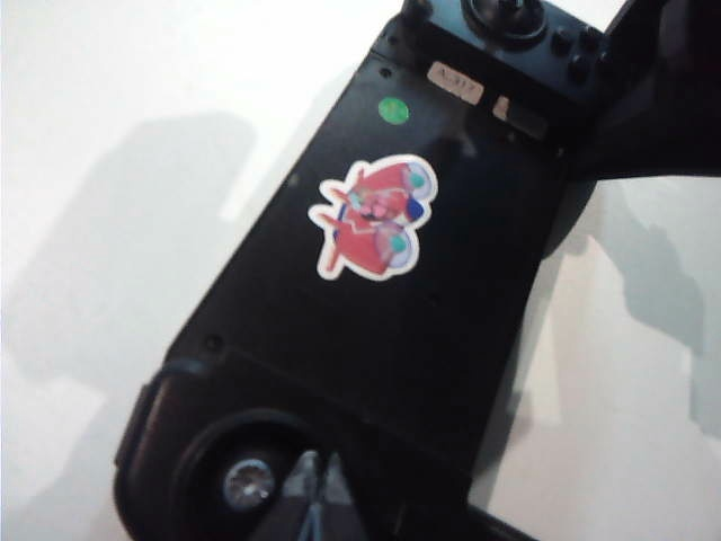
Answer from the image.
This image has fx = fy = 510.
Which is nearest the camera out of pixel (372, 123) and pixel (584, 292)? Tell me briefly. That's pixel (372, 123).
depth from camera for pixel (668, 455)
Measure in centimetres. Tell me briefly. That's 18.8 cm.
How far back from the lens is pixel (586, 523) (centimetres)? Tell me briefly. 16.9 cm or so.
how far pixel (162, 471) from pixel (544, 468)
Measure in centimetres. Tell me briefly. Roughly 12.3 cm in a straight line.
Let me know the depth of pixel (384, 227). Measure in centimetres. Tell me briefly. It's 14.8 cm away.
